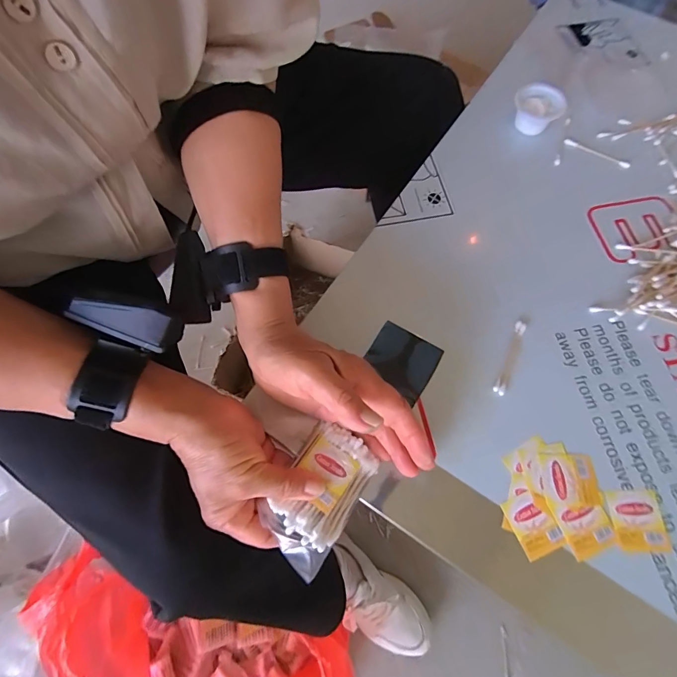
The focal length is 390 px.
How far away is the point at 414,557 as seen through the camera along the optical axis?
2.221ft

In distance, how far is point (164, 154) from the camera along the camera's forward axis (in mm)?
303

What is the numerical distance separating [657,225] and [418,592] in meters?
0.638

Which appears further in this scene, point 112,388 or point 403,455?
point 403,455

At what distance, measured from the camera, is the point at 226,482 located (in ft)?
0.879

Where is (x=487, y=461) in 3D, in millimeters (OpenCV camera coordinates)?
(129, 106, 338)

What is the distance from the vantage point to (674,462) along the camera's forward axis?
12.63 inches

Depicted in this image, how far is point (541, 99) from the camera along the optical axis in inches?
17.23

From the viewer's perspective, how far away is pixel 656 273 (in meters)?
0.380

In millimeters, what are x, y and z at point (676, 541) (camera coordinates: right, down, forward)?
(259, 155, 300)

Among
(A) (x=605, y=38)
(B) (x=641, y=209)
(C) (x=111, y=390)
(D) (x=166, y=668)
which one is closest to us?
(C) (x=111, y=390)

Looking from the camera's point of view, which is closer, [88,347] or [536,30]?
[88,347]

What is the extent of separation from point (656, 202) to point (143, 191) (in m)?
0.503

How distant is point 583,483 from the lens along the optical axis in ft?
1.030

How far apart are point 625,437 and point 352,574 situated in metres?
0.445

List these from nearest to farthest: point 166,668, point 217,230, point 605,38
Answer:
1. point 217,230
2. point 605,38
3. point 166,668

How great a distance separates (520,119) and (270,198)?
0.325 m

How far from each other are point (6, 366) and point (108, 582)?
406 mm

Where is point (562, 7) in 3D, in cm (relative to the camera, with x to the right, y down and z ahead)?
(30.7, -45.3, 53.6)

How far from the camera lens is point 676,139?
447 mm

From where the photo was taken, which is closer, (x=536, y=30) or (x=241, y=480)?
(x=241, y=480)

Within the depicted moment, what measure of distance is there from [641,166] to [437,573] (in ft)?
2.137

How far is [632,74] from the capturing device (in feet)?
1.598
